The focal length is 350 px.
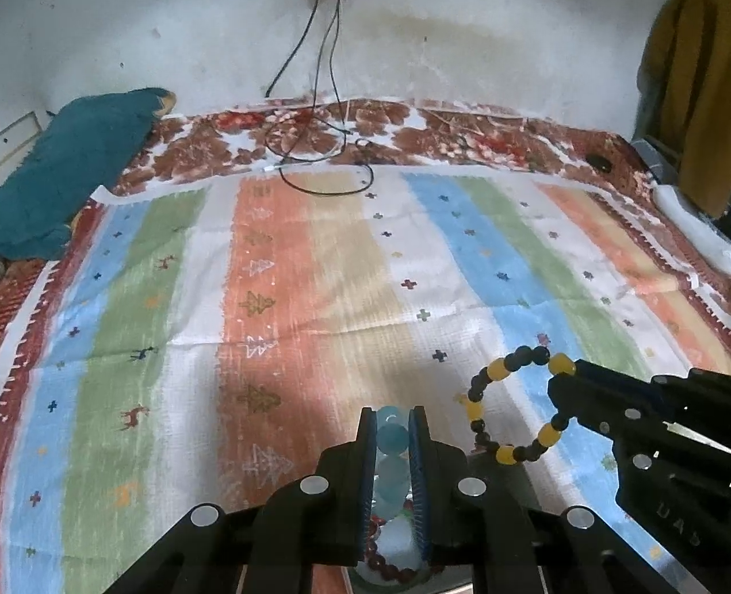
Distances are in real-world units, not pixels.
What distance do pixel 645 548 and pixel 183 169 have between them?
0.98 meters

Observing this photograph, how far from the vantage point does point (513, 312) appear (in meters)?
0.42

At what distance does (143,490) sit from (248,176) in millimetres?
584

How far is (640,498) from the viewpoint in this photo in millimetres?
68

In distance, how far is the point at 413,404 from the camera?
0.33 m

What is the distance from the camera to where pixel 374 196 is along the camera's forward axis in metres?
0.61

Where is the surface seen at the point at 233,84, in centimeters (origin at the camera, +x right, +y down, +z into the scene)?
(-37.9, -60.9, 82.4)

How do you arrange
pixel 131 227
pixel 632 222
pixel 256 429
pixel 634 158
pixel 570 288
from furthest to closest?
pixel 634 158 > pixel 632 222 > pixel 131 227 > pixel 570 288 > pixel 256 429

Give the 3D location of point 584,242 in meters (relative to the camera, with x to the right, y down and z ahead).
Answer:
(0.423, -0.116, 0.593)

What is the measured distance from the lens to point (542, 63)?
862 mm

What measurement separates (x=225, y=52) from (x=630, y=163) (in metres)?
1.29

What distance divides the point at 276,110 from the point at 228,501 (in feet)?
3.05

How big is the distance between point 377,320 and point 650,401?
1.033 feet

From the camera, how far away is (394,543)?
226 mm

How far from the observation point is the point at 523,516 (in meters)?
0.06

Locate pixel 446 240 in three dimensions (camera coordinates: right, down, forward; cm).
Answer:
(12.4, -8.8, 53.2)

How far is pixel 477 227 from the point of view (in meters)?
0.57

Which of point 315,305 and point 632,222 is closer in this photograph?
point 315,305

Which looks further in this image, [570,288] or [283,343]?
[570,288]

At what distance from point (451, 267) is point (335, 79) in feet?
2.40

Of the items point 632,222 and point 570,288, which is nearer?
point 570,288

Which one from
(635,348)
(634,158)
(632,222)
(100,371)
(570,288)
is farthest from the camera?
(634,158)

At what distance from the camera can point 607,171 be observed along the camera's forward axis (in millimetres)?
884
